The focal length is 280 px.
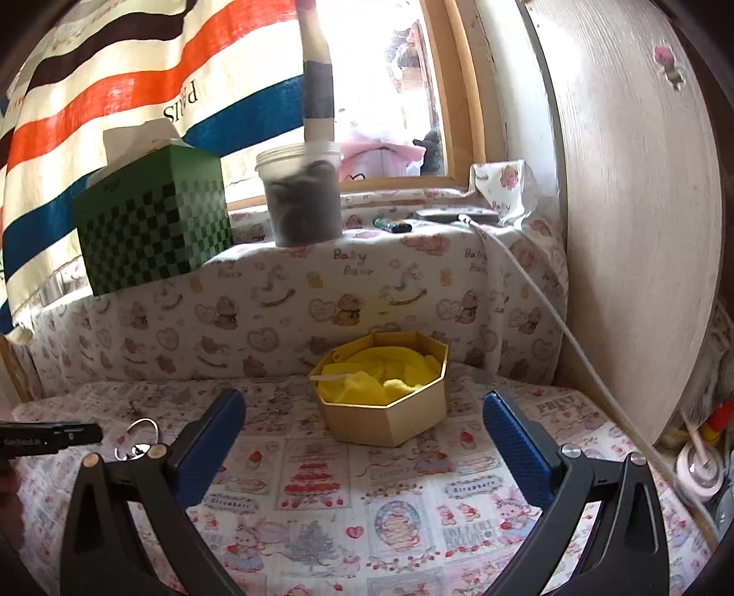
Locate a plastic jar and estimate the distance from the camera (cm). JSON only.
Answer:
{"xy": [302, 196], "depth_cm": 25.5}

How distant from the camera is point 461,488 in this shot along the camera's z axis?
15.2 centimetres

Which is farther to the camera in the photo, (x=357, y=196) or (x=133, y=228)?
(x=357, y=196)

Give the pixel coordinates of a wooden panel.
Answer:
(642, 206)

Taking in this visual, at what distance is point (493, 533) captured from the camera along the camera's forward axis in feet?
0.378

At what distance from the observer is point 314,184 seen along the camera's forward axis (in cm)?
25.3

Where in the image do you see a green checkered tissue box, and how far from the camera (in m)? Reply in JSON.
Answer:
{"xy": [153, 225], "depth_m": 0.207}

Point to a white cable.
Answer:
(557, 316)

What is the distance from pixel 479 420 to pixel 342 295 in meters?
0.174

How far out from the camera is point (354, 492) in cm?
16.1

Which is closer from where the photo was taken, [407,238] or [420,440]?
[420,440]

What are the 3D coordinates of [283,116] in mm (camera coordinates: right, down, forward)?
(-90, -213, 247)

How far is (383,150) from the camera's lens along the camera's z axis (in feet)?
1.317

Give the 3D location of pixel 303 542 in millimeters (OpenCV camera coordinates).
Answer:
(-38, 143, 125)

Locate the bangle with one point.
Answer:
(139, 433)

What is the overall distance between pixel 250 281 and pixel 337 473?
194 mm

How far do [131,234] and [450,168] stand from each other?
0.437 meters

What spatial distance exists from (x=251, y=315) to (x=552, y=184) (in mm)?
380

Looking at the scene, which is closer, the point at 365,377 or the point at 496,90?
the point at 365,377

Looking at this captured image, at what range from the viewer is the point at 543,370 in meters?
0.312

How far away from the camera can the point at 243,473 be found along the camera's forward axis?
0.177m

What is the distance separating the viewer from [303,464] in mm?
188
